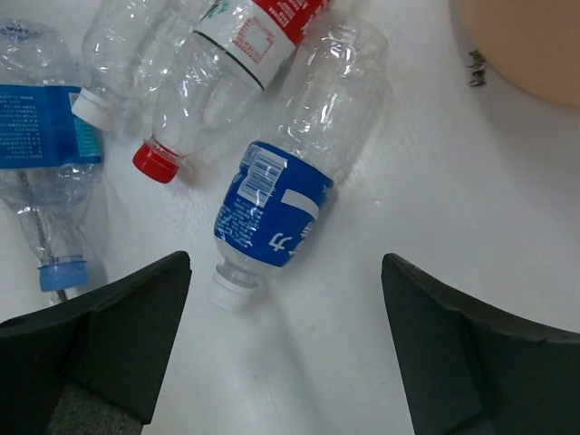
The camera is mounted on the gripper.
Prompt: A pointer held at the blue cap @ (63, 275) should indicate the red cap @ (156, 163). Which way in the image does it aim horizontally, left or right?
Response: right

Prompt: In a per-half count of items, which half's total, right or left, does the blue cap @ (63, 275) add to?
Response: left

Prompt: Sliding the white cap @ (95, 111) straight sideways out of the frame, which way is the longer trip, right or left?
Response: right

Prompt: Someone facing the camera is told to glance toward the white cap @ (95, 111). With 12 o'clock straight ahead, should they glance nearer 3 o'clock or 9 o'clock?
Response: 3 o'clock

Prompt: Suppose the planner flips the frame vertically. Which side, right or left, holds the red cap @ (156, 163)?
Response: left

